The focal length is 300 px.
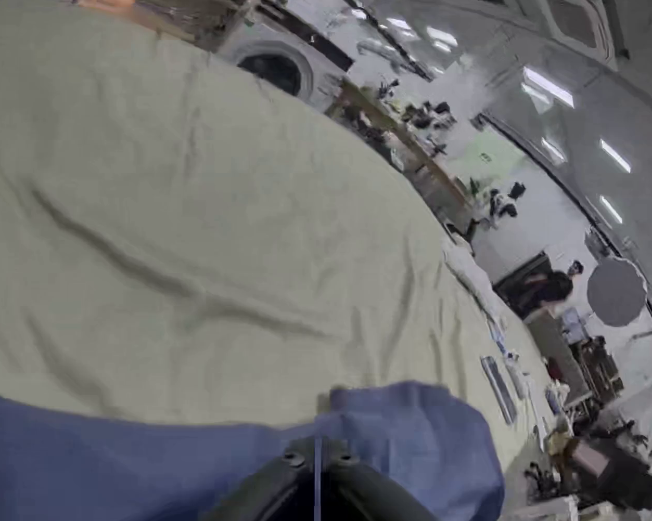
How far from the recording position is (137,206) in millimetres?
191

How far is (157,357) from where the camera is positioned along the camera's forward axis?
138 millimetres

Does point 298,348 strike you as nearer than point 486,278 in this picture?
Yes

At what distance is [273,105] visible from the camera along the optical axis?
63.6cm

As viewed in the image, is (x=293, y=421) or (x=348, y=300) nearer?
(x=293, y=421)

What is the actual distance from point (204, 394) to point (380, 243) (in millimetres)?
398

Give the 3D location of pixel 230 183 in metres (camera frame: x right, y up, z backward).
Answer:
(-0.099, 0.083, -0.297)

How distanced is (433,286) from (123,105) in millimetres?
570

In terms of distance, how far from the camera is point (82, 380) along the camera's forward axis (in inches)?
3.98

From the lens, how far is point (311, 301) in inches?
10.50

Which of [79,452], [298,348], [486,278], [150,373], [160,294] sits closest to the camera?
[79,452]

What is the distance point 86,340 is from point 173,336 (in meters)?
0.05

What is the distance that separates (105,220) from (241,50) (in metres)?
1.40

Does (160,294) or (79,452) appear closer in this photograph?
(79,452)

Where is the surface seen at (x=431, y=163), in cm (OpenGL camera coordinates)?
(71.0, 68.1, -190.6)

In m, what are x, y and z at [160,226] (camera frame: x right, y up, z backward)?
(-0.120, 0.028, -0.196)

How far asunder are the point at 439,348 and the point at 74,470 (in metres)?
0.44

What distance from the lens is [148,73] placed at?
342 mm

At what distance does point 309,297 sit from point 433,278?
15.58 inches

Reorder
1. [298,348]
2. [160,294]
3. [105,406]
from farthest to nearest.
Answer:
[298,348] → [160,294] → [105,406]

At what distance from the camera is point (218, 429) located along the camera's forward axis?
13.2 centimetres

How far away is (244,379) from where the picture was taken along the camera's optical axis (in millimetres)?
168

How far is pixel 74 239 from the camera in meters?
0.14
